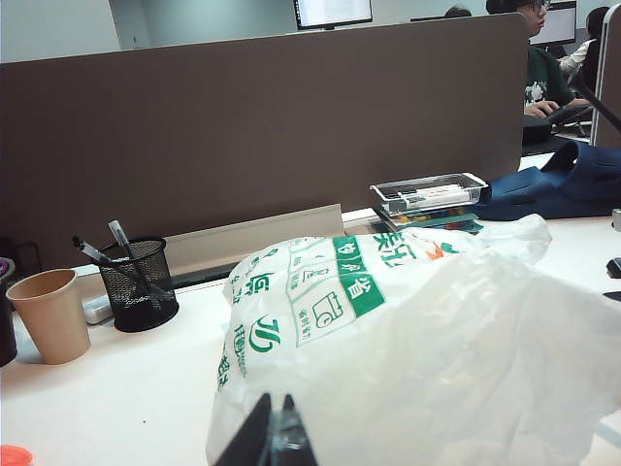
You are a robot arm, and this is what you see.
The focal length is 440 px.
What's the camera depth reading for the green-printed bag at (417, 340) in centimeters?
Answer:
Around 27.1 centimetres
Tell me the actual length of the paper cup at (51, 313). Answer in centimeters.
Answer:
Around 11.0 centimetres
